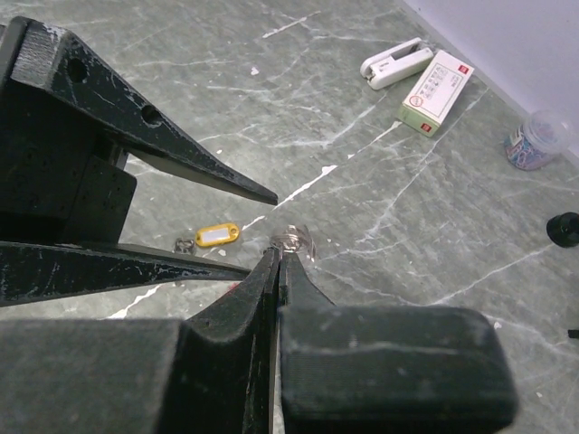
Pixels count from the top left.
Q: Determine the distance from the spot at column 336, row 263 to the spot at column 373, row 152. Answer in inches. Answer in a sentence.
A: distance from the spot at column 336, row 263 to the spot at column 373, row 152 is roughly 6.2 inches
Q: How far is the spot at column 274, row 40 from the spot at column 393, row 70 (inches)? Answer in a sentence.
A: distance from the spot at column 274, row 40 to the spot at column 393, row 70 is roughly 7.0 inches
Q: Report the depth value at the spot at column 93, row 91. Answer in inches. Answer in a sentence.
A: By my estimate, the spot at column 93, row 91 is 4.8 inches from the camera.
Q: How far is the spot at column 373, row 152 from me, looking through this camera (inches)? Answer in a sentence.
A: The picture puts the spot at column 373, row 152 at a depth of 18.2 inches.
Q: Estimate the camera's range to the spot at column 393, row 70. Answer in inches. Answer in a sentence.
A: The spot at column 393, row 70 lies at roughly 18.8 inches from the camera.
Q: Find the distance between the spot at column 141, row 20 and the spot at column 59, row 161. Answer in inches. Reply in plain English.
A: Straight-line distance, the spot at column 141, row 20 to the spot at column 59, row 161: 18.6 inches.
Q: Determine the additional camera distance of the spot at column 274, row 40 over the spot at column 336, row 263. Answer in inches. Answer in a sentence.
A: With the spot at column 336, row 263 set to zero depth, the spot at column 274, row 40 sits at 4.4 inches.
